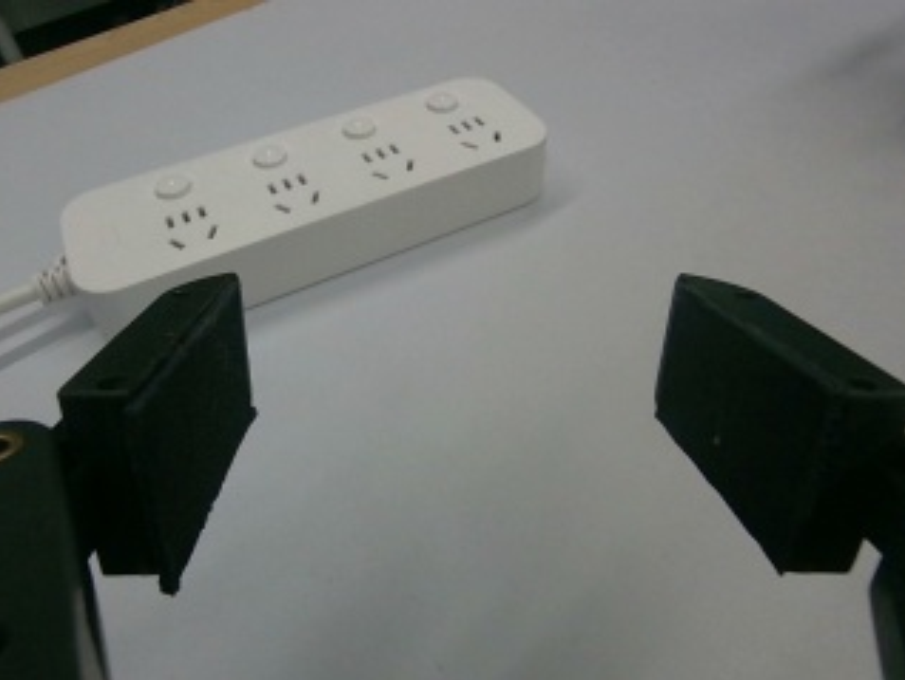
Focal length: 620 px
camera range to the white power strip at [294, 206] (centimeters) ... 24.1
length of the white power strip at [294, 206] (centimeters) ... 19.7
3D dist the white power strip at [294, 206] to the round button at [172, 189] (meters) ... 0.052
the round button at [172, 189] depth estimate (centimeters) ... 24.9
